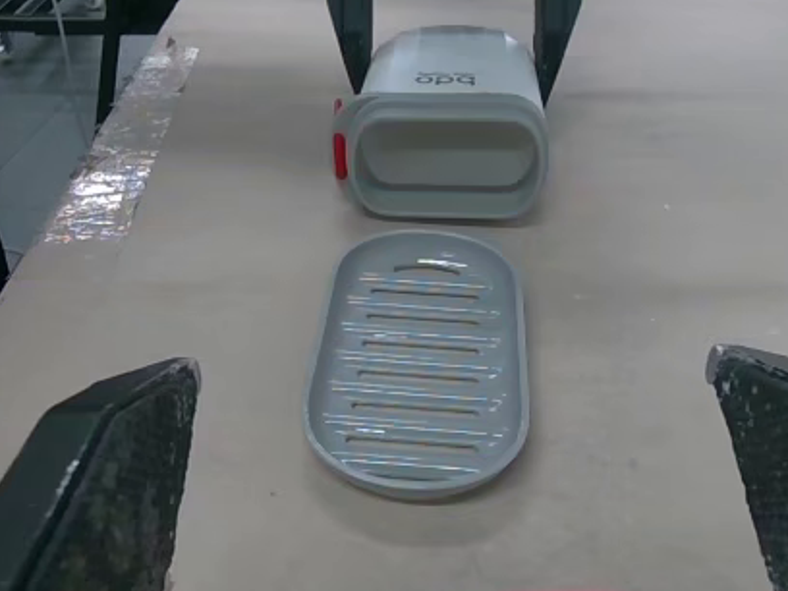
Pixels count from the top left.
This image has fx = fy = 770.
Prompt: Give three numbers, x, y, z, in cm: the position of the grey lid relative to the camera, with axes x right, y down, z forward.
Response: (0.4, 2.8, 21.1)

